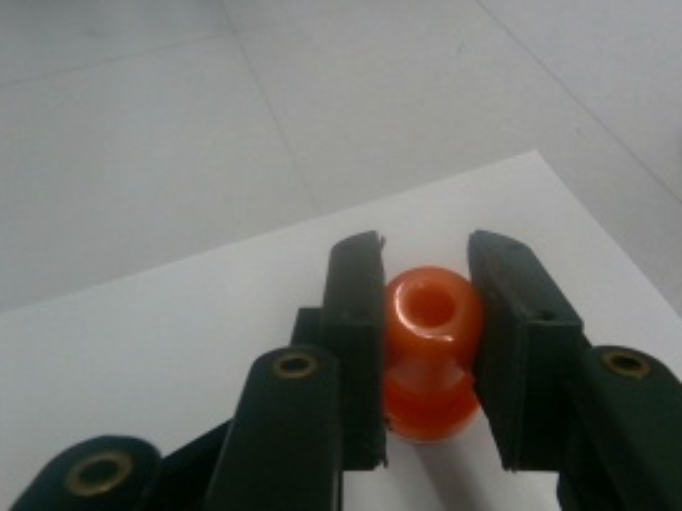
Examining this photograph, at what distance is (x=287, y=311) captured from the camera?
0.130 meters

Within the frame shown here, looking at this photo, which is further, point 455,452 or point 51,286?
point 51,286

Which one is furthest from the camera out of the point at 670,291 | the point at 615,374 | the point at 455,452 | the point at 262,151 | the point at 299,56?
the point at 299,56

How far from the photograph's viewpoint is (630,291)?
0.125m

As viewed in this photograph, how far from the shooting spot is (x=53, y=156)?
0.167m

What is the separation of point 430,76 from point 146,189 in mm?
96

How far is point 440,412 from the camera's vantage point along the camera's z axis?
3.67 inches

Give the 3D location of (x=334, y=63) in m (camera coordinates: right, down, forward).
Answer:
(-0.002, -0.066, 0.187)

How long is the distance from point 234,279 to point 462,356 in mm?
68

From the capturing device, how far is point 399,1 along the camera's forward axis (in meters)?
0.208

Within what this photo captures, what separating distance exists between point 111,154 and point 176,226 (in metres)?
0.038

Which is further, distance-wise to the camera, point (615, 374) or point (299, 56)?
point (299, 56)

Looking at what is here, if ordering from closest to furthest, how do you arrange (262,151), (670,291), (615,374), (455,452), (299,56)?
(615,374) < (455,452) < (670,291) < (262,151) < (299,56)

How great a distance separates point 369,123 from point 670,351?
103 mm

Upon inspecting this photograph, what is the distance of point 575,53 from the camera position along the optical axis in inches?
7.16

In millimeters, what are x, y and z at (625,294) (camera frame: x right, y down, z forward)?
(68, 9, 125)

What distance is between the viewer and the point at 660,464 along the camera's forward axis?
0.163ft

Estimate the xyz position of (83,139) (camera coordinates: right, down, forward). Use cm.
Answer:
(-7.8, -3.6, 17.1)

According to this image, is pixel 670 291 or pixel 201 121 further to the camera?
pixel 201 121

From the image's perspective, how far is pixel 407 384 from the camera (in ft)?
0.306

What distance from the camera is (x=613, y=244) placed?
134 mm

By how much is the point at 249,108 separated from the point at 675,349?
0.449ft

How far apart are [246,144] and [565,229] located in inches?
3.72
